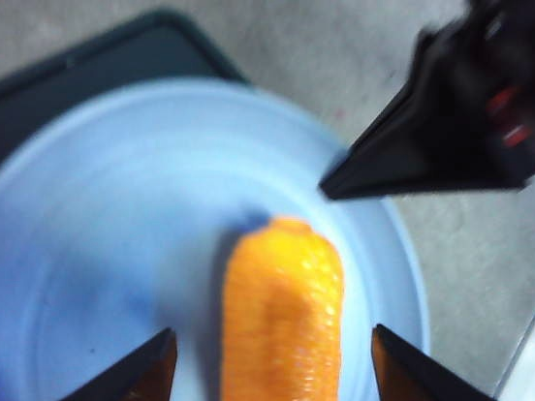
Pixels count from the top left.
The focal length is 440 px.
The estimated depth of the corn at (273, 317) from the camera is 205mm.
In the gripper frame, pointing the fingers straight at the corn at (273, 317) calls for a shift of 2mm to the left and 38mm down.
